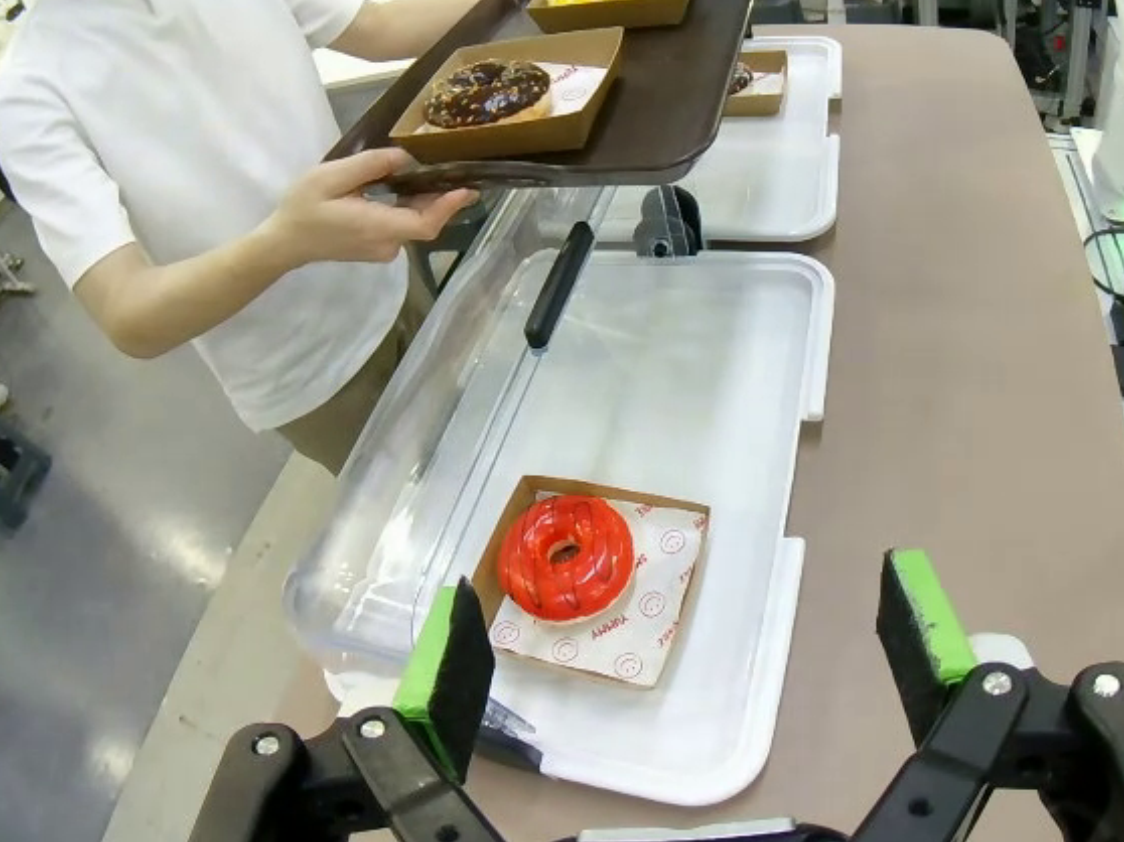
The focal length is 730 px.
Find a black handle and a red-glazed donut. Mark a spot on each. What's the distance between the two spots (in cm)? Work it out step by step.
Black handle: at (548, 307), depth: about 38.7 cm
Red-glazed donut: at (567, 565), depth: about 46.4 cm
Difference in the image plane: about 16.0 cm
Depth difference = 46.4 - 38.7 = 7.7 cm
Total distance = sqrt(difference in the image plane^2 + depth difference^2) = sqrt(16.0^2 + 7.7^2) = 17.8 cm
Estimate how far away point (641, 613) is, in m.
0.463
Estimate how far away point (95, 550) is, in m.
1.791
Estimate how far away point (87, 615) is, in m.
1.632
